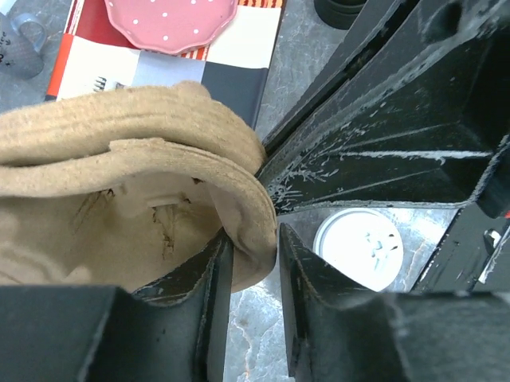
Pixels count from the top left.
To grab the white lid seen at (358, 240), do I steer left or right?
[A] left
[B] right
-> B
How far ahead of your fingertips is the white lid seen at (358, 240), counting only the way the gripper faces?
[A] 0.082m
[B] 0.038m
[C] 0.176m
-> A
